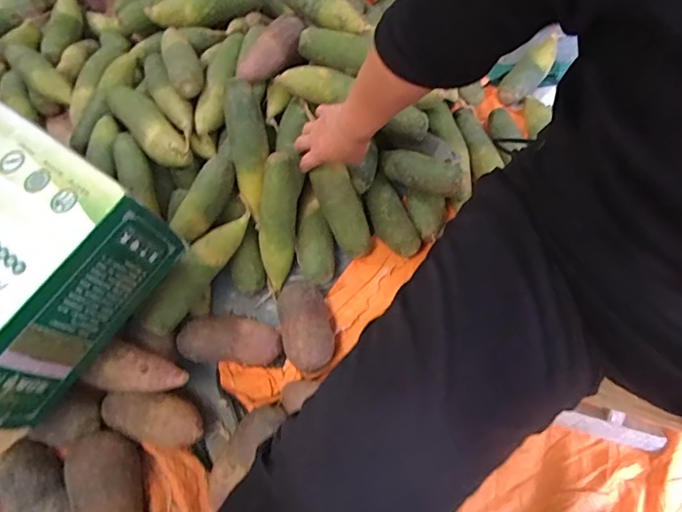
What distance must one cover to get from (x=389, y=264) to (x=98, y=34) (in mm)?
839

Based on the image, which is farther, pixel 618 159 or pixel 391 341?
pixel 391 341

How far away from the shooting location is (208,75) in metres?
0.803

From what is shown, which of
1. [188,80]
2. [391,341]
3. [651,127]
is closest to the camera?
[651,127]

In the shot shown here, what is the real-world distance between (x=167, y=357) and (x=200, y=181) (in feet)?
0.852

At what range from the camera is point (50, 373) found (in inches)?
20.13

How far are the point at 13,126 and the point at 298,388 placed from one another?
1.496ft

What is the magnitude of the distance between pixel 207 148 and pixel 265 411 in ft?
1.399

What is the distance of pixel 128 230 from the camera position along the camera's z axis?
0.506 meters

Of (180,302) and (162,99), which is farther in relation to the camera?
(162,99)

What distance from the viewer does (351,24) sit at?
0.712m

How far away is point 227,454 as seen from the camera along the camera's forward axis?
22.93 inches

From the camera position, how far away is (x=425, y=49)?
356 millimetres

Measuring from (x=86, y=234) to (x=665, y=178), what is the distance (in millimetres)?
480

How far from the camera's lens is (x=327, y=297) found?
0.735 meters

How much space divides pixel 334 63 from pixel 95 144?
415 mm

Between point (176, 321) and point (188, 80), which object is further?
point (188, 80)

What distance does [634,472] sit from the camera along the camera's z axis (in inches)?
22.74

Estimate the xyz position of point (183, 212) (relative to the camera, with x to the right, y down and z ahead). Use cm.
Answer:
(-22.6, -6.3, 68.4)

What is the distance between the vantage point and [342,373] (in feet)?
1.039

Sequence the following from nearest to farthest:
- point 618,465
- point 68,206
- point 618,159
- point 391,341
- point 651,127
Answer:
point 651,127, point 618,159, point 391,341, point 68,206, point 618,465

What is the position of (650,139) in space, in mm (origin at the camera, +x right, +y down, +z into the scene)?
(158, -59, 230)

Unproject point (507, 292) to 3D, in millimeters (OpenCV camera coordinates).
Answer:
(121, 26, 332)
